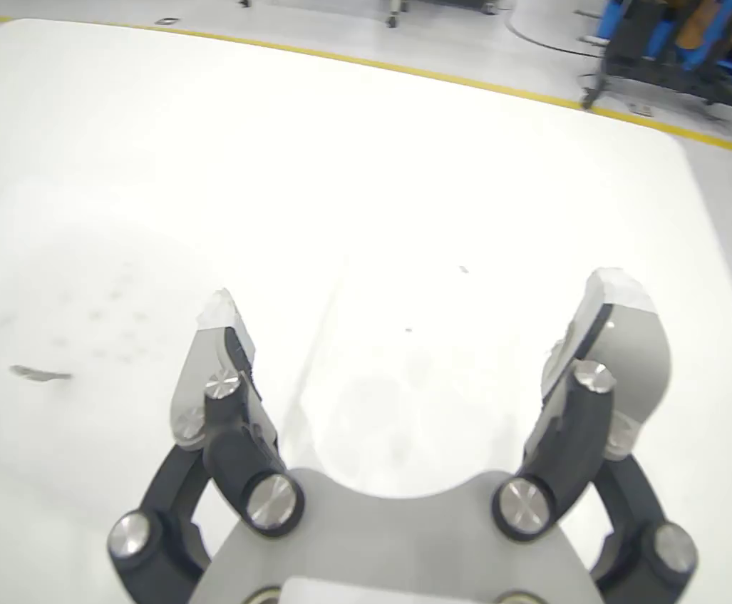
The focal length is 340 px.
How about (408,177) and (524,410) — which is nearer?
(524,410)

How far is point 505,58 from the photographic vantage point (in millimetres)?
1855

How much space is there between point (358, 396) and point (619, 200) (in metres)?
0.30

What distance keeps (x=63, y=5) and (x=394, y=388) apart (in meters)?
3.92

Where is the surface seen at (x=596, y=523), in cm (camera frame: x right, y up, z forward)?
(12.7, -12.3, 18.2)

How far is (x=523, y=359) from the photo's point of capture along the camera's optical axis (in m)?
0.23

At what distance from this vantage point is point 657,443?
7.87 inches

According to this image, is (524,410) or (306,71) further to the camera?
(306,71)

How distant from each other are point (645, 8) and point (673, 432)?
2276mm

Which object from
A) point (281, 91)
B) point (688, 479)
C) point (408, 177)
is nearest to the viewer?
point (688, 479)

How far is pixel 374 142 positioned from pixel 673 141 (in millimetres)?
355

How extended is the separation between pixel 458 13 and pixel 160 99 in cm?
274.0

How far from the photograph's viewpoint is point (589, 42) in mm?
2039

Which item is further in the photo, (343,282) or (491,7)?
(491,7)

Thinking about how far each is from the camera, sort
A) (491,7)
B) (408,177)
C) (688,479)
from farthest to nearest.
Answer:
(491,7) → (408,177) → (688,479)

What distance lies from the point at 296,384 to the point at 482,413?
4.53 inches

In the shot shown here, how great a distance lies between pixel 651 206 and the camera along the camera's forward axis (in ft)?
0.97

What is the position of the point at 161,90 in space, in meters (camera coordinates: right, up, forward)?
(-0.242, 0.249, 0.379)

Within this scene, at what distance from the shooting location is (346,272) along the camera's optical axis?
0.842ft

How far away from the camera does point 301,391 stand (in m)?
0.21

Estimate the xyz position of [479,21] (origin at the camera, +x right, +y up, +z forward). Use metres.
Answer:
(0.800, 1.973, 2.110)

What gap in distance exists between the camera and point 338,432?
204 mm

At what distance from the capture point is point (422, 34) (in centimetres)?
197.4
